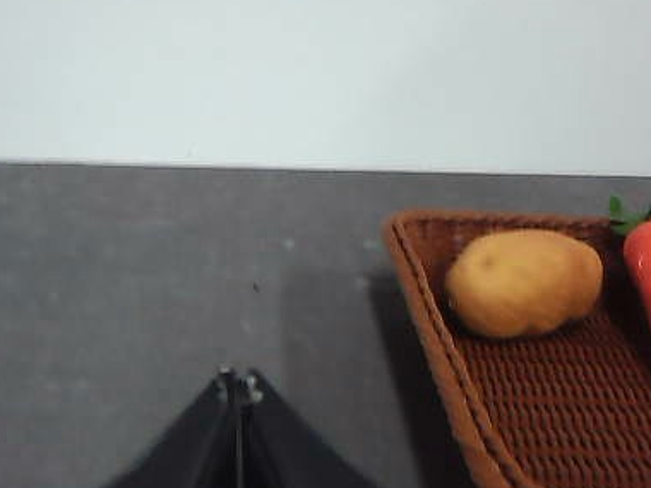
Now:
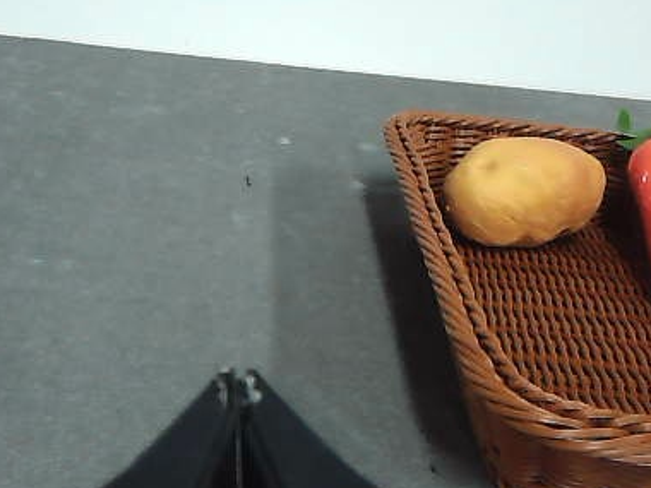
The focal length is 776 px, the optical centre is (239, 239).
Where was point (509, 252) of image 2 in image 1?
[516, 343]
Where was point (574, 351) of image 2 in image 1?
[585, 442]
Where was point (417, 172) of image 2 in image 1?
[415, 273]
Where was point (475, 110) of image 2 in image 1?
[474, 200]
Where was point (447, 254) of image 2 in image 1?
[449, 355]
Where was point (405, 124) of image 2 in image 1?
[402, 224]
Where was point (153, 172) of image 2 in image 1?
[163, 285]
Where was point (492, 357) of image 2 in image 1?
[498, 460]
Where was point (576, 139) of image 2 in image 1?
[570, 228]
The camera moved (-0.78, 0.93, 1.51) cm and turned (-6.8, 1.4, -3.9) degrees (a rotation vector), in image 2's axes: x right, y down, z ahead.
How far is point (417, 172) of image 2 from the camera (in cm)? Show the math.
In image 1: (415, 273)
Lens distortion: small
With the camera's turn undone = (415, 273) rotated by (6.8, -1.4, 3.9) degrees = (396, 192)
Parallax in x = 396 - 417 = -21 px
Pixels from centre = 396 - 239 = 157 px
Depth = (focal length * move right - pixels from centre * move ahead) / parallax = (776 * (-0.78) - 157 * 1.51) / (-21) = (-605.28 - 237.07) / (-21) = -842.35 / (-21) = 40.1 cm
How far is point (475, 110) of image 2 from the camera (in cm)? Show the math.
In image 1: (474, 200)
Lens distortion: small
With the camera's turn undone = (474, 200) rotated by (6.8, -1.4, 3.9) degrees = (461, 123)
Parallax in x = 461 - 475 = -14 px
Pixels from centre = 461 - 239 = 222 px
Depth = (focal length * move right - pixels from centre * move ahead) / parallax = (776 * (-0.78) - 222 * 1.51) / (-14) = (-605.28 - 335.22) / (-14) = -940.5 / (-14) = 67.2 cm
